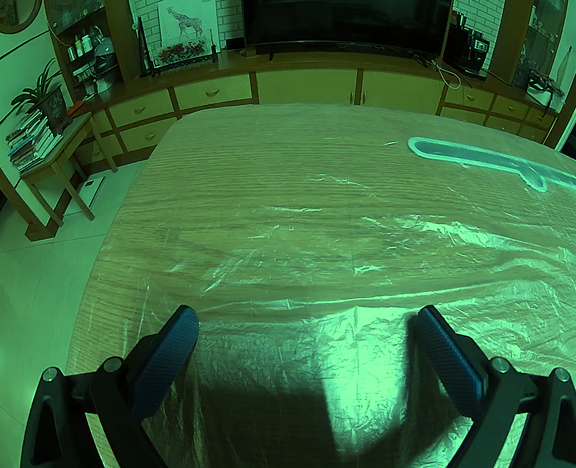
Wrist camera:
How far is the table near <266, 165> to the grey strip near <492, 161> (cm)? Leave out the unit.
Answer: 19.5
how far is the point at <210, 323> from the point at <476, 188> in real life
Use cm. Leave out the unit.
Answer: 19.3
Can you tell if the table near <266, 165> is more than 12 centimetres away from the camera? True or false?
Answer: True.
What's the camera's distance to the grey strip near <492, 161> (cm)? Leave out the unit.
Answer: 17.3
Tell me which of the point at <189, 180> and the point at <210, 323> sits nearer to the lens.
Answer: point at <210, 323>
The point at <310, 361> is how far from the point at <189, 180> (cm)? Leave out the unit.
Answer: 13.7
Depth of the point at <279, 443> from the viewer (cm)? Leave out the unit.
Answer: 7.9
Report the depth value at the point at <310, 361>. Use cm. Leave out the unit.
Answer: 10.0
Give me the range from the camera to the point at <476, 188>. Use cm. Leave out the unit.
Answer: 15.3
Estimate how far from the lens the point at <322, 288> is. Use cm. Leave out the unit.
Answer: 11.9
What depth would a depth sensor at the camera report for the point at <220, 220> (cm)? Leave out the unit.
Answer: 14.6
